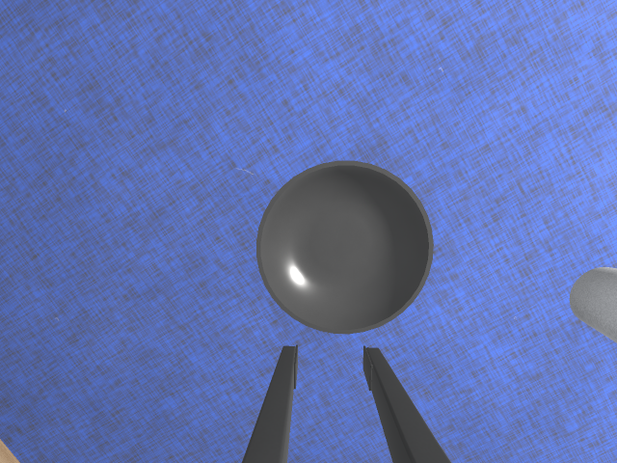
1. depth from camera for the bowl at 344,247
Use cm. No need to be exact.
It's roughly 22 cm from the lens.
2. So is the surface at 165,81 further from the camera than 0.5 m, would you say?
No.
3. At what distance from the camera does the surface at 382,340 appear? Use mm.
It's about 233 mm away.
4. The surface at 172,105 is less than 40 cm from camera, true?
Yes.
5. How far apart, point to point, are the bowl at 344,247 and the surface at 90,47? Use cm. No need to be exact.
About 23 cm apart.
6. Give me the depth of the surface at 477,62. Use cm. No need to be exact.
I'd say 20 cm.
